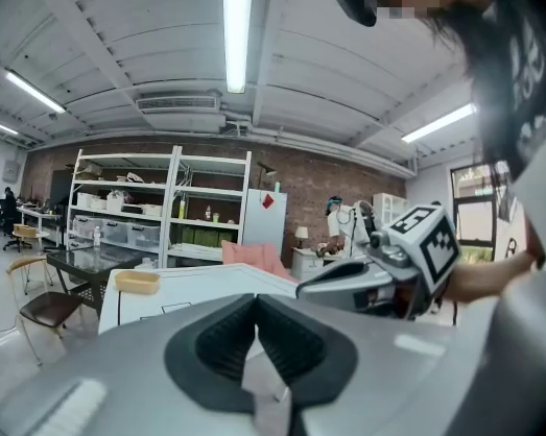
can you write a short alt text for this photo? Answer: a wide-angle view from a gripper over a table in a workshop-like room with white shelves and a brick wall.
What is the distance between the camera and pixel 286,102 (feet)? Answer: Relative to the camera, pixel 286,102 sits at a depth of 7 feet.
what depth is the white table at 198,290 at
In feet, please. Answer: The distance between the camera and the white table at 198,290 comes out to 2 feet.
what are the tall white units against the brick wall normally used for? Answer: storing things on shelves
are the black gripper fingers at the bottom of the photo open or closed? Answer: closed, or nearly so
What's the camera's distance to pixel 304,138 (feet)? Answer: From the viewpoint of this photo, pixel 304,138 is 8 feet away.
